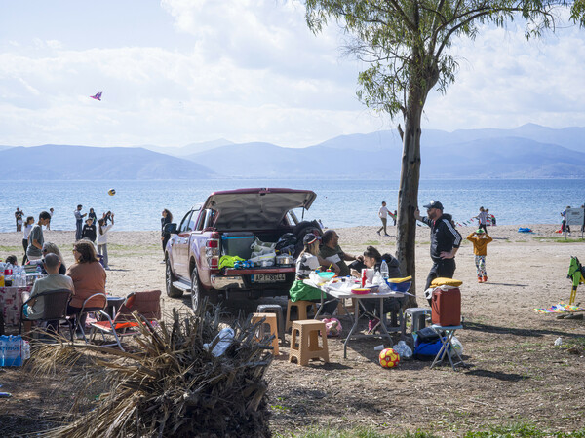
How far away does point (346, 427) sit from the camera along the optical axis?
503 cm

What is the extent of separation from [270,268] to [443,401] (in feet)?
14.5

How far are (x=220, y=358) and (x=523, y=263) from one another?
15.9m

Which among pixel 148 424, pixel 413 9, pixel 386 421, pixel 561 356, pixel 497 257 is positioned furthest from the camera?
pixel 497 257

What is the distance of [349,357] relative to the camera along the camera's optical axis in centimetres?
771

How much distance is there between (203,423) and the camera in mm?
3209

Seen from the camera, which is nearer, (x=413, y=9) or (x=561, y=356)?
(x=561, y=356)

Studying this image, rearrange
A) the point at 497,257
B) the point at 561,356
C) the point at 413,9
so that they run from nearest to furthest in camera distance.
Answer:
the point at 561,356 → the point at 413,9 → the point at 497,257

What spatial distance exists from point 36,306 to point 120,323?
3.48ft

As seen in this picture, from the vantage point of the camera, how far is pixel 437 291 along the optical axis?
7070 mm

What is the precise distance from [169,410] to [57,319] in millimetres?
4870

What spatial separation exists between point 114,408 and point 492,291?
34.9 ft

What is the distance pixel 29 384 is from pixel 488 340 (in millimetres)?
5620

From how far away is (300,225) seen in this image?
428 inches

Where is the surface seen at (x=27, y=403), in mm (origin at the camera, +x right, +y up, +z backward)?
(-2333, -1628, -5617)

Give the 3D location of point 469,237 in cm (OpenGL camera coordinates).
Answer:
(386, -39, -1391)

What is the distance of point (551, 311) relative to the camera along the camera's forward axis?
33.6 feet

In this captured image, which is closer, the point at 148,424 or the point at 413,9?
the point at 148,424

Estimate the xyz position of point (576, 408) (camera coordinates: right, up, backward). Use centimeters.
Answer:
(244, -163, -546)

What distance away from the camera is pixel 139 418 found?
3.18 metres

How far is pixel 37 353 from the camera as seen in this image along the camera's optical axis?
11.6 feet

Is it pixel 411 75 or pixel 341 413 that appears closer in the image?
pixel 341 413

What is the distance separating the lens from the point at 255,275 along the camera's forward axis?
31.7ft
